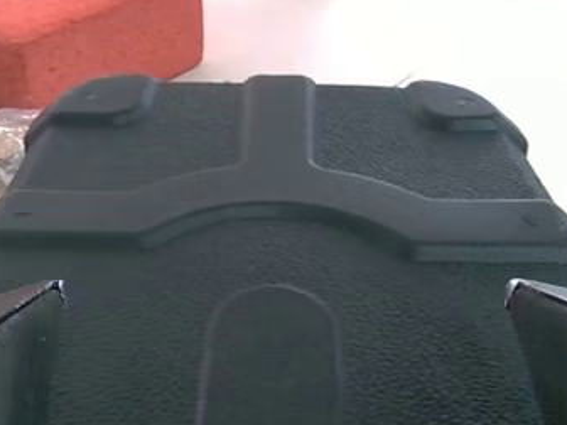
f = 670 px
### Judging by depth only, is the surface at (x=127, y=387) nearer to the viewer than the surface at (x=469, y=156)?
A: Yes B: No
A

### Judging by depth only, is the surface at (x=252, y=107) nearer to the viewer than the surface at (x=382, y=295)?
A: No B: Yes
A

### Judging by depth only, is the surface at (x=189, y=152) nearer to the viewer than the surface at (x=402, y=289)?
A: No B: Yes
A

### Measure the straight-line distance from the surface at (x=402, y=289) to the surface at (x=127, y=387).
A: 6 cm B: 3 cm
A

